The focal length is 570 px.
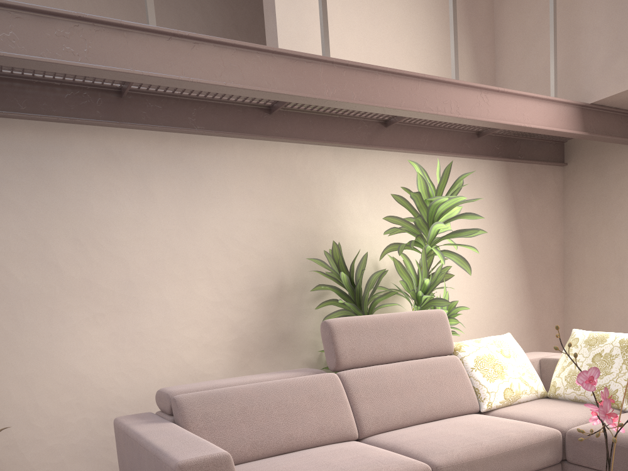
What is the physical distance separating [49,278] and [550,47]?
11.2ft

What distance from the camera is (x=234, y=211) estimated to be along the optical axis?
359cm

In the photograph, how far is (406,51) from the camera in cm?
453

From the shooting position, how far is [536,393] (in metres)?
3.07

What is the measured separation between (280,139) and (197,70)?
99 centimetres

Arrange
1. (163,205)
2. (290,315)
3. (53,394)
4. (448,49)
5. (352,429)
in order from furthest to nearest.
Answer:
1. (448,49)
2. (290,315)
3. (163,205)
4. (53,394)
5. (352,429)

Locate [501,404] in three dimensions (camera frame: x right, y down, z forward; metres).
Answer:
(1.01, 0.88, 2.93)

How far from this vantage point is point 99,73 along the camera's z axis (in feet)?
8.63

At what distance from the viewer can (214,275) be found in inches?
137

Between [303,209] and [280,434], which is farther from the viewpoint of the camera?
[303,209]

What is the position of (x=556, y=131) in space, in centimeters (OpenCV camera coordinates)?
(159, -66, 401)

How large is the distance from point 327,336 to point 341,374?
0.20m

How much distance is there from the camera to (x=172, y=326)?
3.30 m

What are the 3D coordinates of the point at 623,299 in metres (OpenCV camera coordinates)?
(2.48, 0.49, 4.54)

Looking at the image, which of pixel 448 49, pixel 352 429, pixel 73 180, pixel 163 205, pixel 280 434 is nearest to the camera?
pixel 280 434

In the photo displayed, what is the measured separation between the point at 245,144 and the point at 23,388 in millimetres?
1878

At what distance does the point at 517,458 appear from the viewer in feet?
7.50

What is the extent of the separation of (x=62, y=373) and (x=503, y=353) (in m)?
2.41

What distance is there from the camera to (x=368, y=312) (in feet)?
11.4

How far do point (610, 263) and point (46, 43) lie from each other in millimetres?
4164

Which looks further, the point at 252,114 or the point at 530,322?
the point at 530,322

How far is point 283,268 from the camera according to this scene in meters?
3.70

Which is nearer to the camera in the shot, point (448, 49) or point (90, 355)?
point (90, 355)
